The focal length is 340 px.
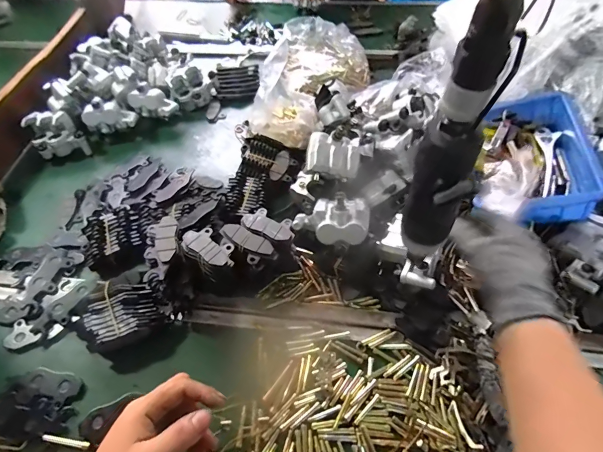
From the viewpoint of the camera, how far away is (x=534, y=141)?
0.559m

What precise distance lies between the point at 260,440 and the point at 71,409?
0.740 ft

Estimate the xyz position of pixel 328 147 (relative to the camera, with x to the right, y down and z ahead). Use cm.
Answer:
(3.6, -11.0, 48.5)

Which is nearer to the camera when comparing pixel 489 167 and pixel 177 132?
pixel 489 167

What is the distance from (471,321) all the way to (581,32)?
0.468 meters

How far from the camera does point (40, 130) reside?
596mm

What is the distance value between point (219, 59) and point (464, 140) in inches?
30.24

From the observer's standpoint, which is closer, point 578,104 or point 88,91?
point 578,104

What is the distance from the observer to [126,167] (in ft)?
1.967

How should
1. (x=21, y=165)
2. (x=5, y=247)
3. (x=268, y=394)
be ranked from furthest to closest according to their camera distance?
1. (x=21, y=165)
2. (x=5, y=247)
3. (x=268, y=394)

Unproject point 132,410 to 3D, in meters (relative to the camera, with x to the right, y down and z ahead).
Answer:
(-0.138, 0.150, 0.266)

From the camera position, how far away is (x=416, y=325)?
44.6 cm

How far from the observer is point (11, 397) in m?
0.379

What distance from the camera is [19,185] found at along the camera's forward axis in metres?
0.571

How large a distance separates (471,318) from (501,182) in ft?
0.645

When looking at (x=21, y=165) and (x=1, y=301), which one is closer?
(x=1, y=301)

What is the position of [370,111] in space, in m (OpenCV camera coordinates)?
(0.119, -0.203, 0.624)

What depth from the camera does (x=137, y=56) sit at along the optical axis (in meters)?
0.742

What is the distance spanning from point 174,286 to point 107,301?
0.277 feet

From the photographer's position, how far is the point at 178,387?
28.0cm

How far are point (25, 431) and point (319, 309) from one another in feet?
1.223

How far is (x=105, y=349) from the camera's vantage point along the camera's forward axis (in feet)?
1.277

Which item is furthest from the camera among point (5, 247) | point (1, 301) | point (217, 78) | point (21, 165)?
point (217, 78)
